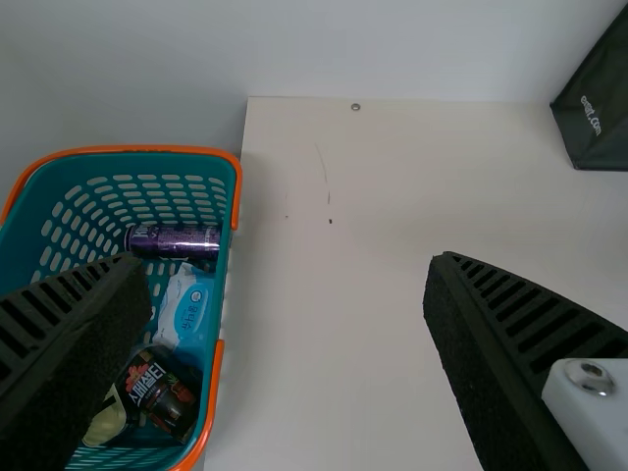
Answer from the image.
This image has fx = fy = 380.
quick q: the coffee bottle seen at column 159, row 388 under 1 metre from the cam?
yes

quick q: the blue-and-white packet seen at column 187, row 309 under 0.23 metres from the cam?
no

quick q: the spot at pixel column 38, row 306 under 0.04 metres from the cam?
no

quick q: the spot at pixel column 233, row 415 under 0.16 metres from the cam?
no

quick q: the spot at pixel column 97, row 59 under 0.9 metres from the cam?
yes

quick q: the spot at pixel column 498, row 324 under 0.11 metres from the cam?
yes

